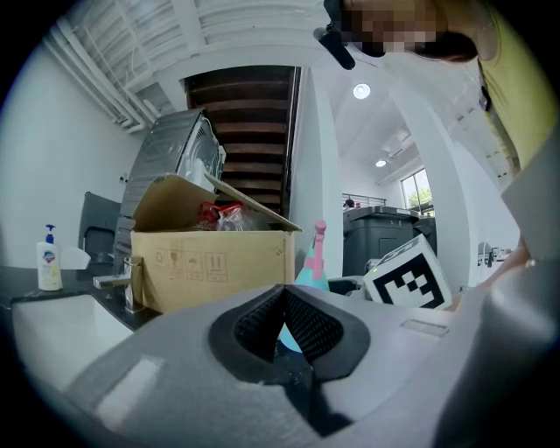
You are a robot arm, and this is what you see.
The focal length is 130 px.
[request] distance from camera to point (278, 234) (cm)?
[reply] The depth is 27.1 centimetres.
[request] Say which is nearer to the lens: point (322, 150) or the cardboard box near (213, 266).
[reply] The cardboard box near (213, 266) is in front.
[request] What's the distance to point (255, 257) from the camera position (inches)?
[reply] About 10.6 inches from the camera.
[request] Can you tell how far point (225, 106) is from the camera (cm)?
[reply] Roughly 118.0 centimetres from the viewpoint.
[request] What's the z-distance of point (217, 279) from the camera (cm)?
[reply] 26.9 centimetres from the camera.
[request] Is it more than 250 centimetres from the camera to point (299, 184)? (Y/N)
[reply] N
